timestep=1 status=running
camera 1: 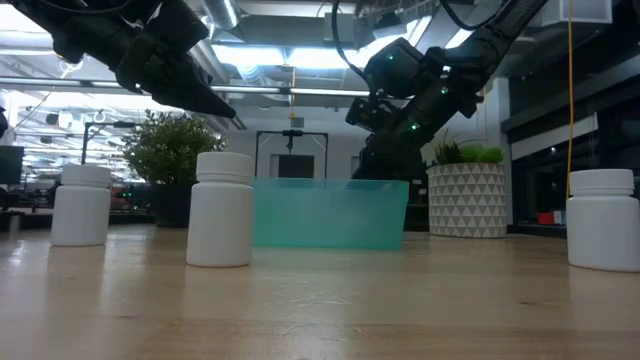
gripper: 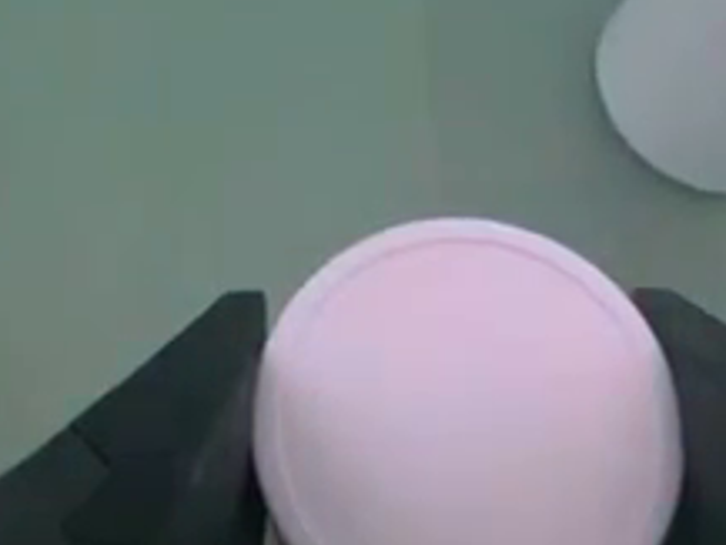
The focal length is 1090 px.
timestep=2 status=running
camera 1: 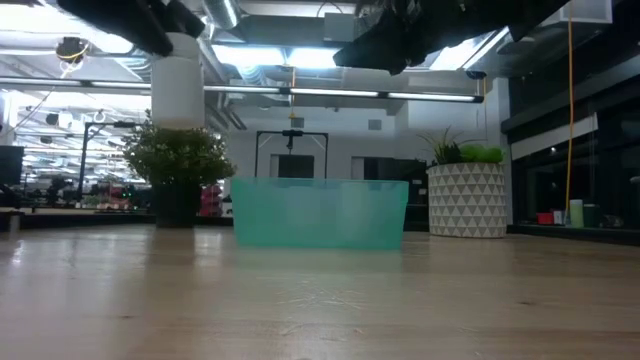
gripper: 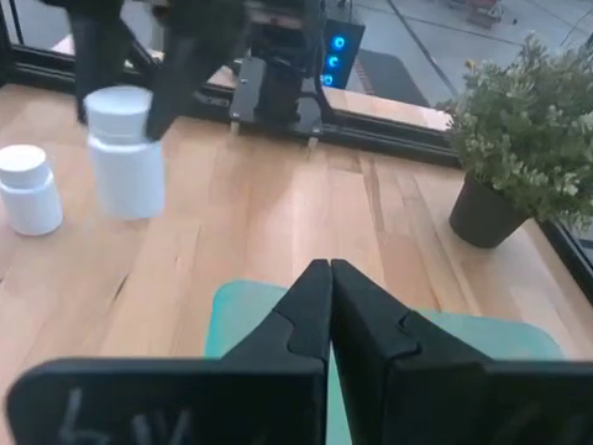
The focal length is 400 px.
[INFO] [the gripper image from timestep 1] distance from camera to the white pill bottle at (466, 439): 8.8 centimetres
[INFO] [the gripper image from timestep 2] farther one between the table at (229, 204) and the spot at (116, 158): The table at (229, 204)
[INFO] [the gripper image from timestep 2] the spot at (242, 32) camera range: 22.3 centimetres
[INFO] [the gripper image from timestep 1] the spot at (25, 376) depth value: 15.1 centimetres
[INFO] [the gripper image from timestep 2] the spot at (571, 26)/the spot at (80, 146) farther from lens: The spot at (571, 26)
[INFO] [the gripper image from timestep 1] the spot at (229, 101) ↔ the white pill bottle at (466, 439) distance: 9.5 centimetres
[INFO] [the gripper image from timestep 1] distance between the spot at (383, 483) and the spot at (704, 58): 9.6 centimetres
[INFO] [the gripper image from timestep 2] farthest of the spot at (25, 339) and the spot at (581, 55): The spot at (581, 55)
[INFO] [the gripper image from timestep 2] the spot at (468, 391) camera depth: 4.2 centimetres
